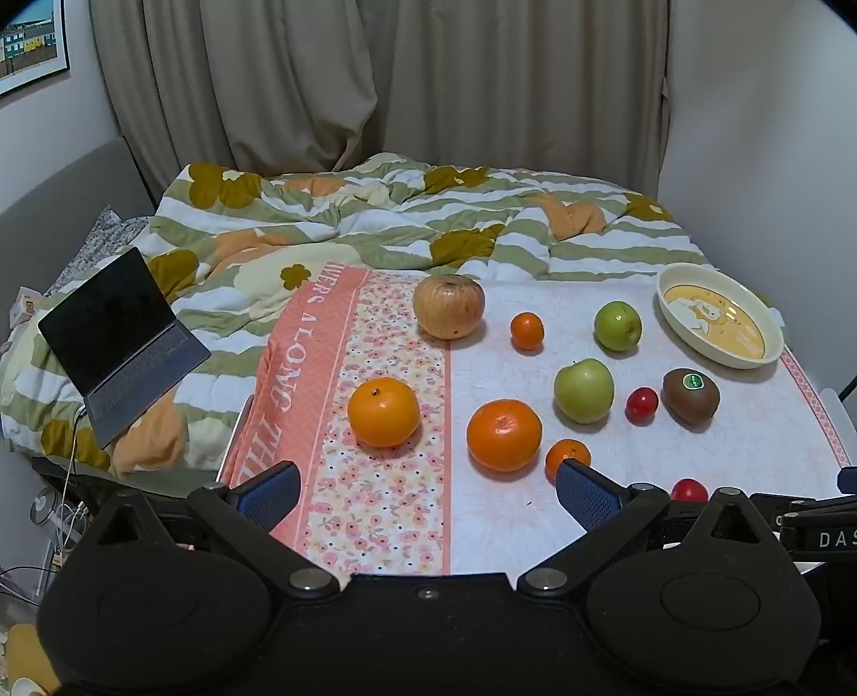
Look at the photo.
After turning the image a quarter turn clockwise, would the laptop sit above or below the orange at [504, 431]? above
Judging sizes from this photo as if everything were the same distance away, would you underestimate or overestimate the size of the laptop relative to the orange at [504, 431]? underestimate
Drawing a vertical divider line midway between the laptop and the orange at [504, 431], which side of it is the orange at [504, 431] on, right or left? right
Which fits the blank to make this false, farther from or closer to: 'the orange at [504, 431] is ___ the camera than the laptop'? farther from
